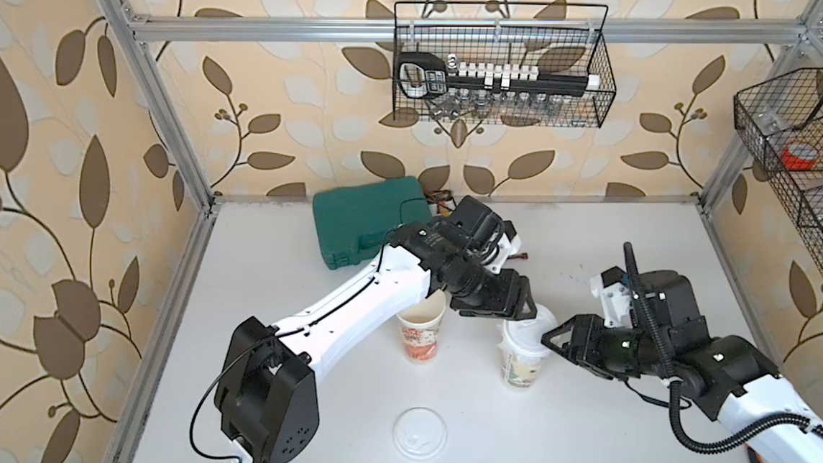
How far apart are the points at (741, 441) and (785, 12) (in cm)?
81.6
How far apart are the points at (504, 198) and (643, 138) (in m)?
0.330
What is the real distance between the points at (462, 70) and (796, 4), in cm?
61.1
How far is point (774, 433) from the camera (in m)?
0.486
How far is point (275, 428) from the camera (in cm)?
49.2
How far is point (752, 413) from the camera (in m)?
0.505
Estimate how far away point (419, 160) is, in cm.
119.2
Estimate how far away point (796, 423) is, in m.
0.481
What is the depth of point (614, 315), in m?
0.716
